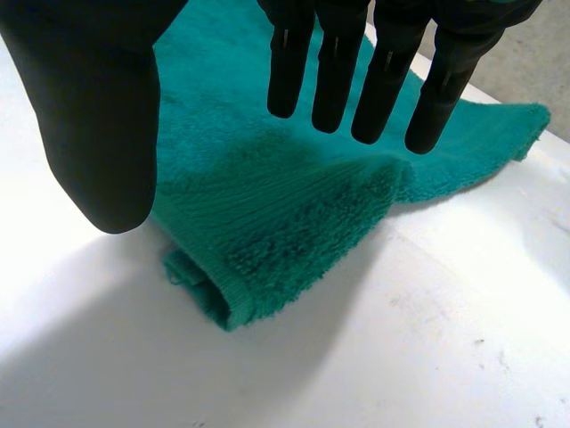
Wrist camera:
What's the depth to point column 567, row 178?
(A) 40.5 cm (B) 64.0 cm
(A)
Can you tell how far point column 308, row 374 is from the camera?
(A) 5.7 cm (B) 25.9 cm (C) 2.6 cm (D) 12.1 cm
(D)
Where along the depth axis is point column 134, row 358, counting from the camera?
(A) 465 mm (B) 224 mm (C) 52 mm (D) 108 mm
(D)
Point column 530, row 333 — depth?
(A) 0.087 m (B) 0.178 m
(B)
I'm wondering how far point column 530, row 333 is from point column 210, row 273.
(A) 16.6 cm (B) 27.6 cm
(A)
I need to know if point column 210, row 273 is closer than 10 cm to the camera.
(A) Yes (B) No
(B)
